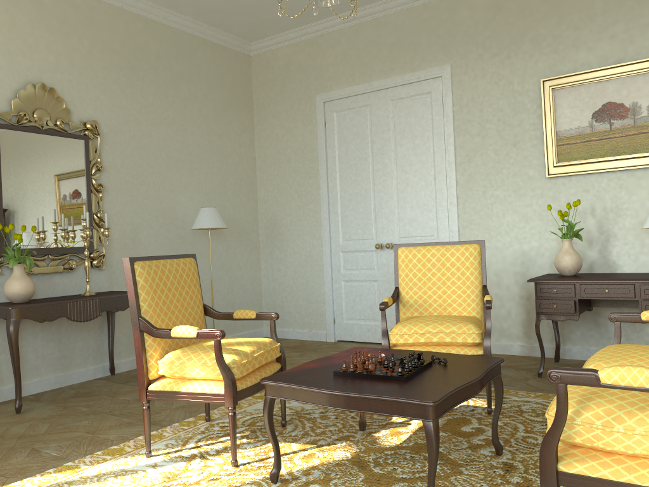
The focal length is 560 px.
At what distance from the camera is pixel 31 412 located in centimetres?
404

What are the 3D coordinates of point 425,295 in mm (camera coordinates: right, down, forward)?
(735, 380, 4089)

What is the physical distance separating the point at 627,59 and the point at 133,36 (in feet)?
14.8

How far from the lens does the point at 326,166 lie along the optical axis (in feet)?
20.9

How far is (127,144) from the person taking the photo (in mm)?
5439

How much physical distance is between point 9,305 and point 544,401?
380 cm

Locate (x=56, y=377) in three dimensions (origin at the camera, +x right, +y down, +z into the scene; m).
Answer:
(-2.26, 1.13, 4.75)

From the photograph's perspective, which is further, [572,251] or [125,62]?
[125,62]

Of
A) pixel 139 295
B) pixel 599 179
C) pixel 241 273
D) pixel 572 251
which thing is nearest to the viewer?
pixel 139 295

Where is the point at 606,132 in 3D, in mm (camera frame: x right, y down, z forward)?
(2385, -934, 4748)

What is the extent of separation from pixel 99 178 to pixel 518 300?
4034 mm

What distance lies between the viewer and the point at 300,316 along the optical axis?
665 cm

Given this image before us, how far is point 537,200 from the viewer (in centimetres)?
509

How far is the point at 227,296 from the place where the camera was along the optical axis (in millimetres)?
6486

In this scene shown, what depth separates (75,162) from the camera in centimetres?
493

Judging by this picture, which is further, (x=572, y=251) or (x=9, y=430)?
(x=572, y=251)

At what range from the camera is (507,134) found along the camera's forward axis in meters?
5.23

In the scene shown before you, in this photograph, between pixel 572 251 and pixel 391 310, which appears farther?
pixel 391 310

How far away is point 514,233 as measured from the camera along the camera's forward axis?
5.22 m

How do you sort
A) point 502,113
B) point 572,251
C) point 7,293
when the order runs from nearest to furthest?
point 7,293 → point 572,251 → point 502,113

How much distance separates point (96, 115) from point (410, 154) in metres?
3.07

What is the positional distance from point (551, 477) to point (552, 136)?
12.7 feet

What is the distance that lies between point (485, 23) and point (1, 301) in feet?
16.0
